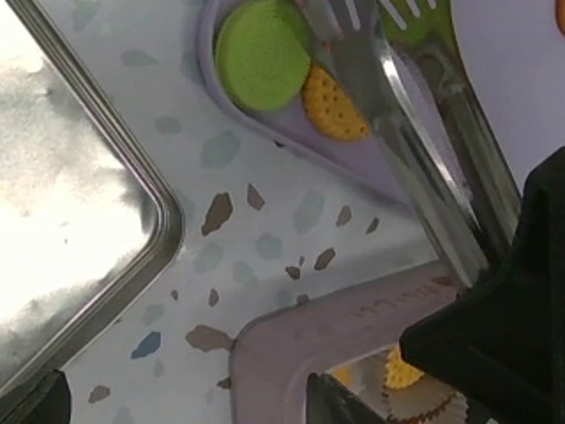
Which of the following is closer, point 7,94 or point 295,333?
point 7,94

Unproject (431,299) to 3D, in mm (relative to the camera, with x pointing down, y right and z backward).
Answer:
(43, 72, -342)

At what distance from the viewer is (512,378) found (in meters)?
0.24

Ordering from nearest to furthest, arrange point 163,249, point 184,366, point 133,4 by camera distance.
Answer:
point 133,4 → point 163,249 → point 184,366

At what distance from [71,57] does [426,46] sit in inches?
4.93

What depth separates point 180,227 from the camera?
0.29m

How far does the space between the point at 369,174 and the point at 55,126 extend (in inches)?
6.13

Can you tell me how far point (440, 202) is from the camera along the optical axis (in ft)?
0.79

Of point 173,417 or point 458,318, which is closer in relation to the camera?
point 458,318

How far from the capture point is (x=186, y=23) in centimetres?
27.4

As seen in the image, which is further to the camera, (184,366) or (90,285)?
(184,366)

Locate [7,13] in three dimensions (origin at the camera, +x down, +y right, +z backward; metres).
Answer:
(-0.068, -0.094, -0.233)

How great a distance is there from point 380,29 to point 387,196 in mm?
127

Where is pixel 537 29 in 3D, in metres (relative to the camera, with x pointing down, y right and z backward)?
(-0.096, 0.135, -0.386)

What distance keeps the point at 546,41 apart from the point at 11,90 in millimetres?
287

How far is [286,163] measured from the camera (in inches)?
12.45

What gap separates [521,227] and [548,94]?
22.7 cm

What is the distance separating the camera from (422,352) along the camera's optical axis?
26.7cm

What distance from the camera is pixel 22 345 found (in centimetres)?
26.0

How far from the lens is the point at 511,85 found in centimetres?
38.5

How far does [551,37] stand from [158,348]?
271 millimetres

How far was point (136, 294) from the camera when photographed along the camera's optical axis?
284 mm

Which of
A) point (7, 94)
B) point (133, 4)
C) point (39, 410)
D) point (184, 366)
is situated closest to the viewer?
point (39, 410)
